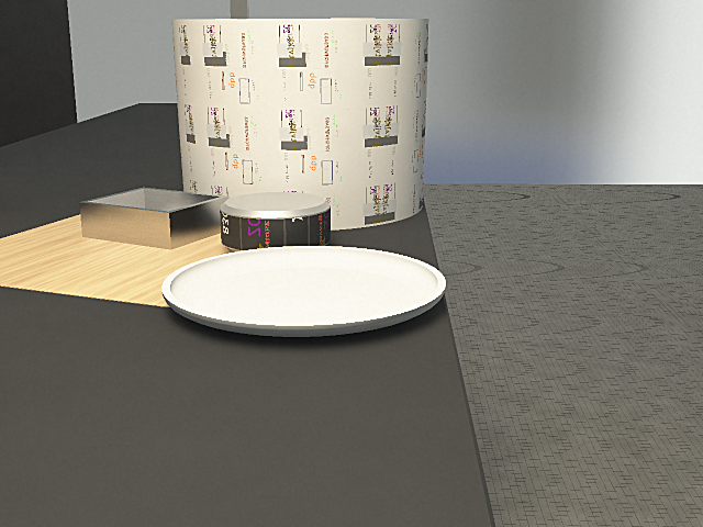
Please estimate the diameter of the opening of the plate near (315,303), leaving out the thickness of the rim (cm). 16 cm
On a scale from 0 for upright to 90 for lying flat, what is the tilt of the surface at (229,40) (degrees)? 0°
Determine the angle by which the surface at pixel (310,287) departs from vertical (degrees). 90°
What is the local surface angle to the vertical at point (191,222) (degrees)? 0°
